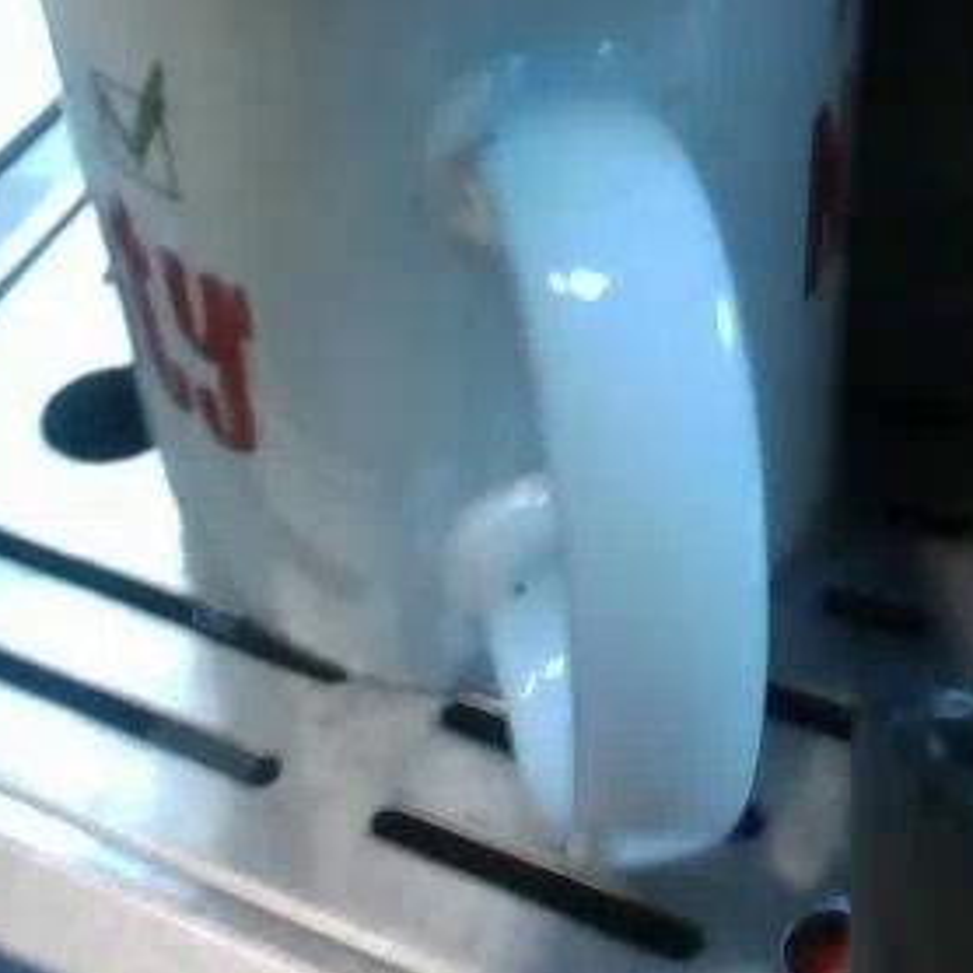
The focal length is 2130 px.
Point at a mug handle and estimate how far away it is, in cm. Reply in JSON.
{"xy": [607, 575], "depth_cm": 16.0}
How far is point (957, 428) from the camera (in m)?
0.252
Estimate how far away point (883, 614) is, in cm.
23.4
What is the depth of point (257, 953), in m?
0.214
